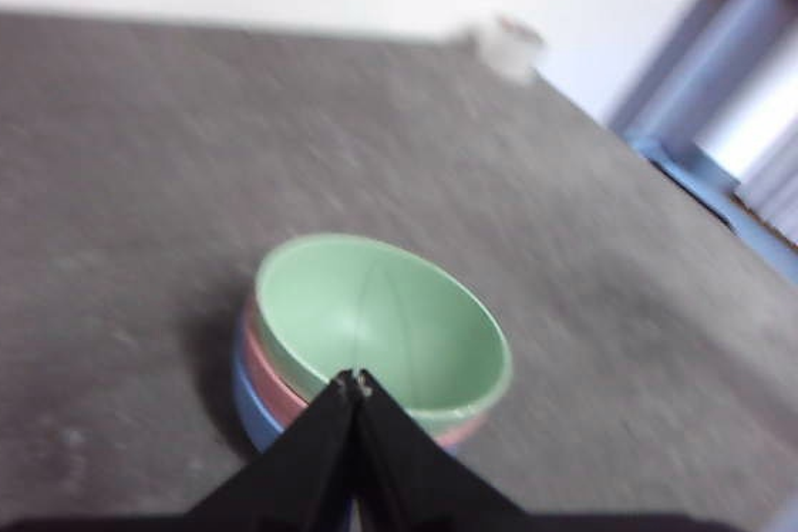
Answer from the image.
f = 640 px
**Question:** What distance separates the green bowl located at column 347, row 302 from the camera (millimeters)?
**Answer:** Approximately 440 mm.

